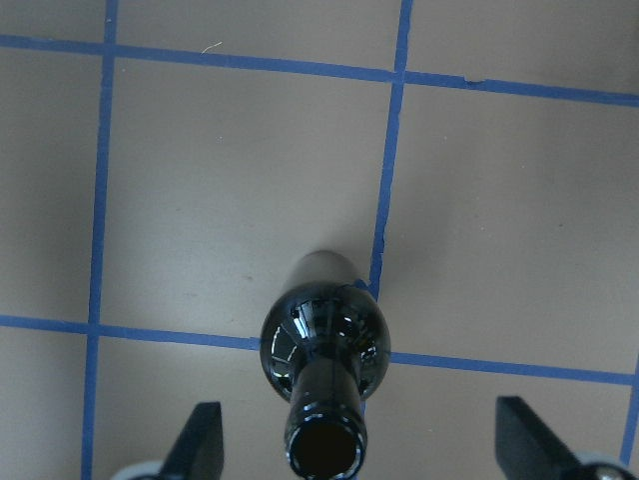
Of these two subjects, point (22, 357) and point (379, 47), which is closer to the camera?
point (379, 47)

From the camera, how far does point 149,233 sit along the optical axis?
1.303ft

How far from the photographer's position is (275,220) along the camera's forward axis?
15.56 inches

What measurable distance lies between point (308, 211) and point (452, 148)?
0.13m

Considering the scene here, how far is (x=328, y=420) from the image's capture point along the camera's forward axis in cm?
16.3

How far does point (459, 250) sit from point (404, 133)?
0.362 feet

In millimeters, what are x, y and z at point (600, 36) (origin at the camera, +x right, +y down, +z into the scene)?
(227, -165, 378)

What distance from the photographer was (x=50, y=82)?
38.5 cm

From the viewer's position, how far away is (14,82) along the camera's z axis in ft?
1.26

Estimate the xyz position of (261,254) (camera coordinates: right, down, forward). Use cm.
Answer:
(-5.6, 1.5, 39.8)

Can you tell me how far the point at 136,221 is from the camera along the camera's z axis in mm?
396

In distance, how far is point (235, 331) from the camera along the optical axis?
15.97 inches

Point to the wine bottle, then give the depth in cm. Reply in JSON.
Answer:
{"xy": [319, 337], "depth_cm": 22.9}

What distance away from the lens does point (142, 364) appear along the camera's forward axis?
0.41m

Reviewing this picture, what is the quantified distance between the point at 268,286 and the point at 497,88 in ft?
0.84

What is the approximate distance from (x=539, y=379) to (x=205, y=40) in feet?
1.34

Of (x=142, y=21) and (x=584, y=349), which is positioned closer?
(x=142, y=21)
